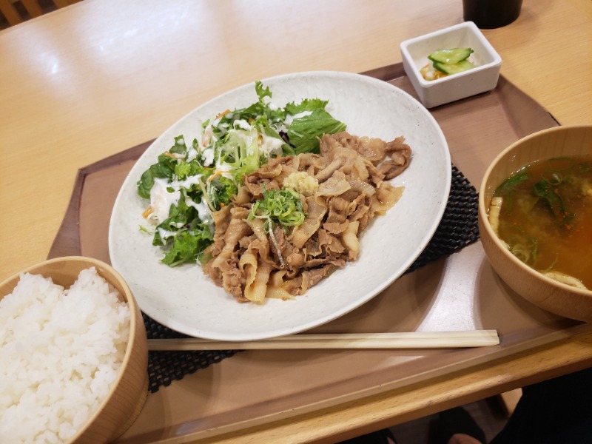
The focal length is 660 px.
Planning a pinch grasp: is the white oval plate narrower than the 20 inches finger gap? Yes
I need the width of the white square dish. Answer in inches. Approx. 3.0 inches
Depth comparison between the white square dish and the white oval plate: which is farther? The white square dish
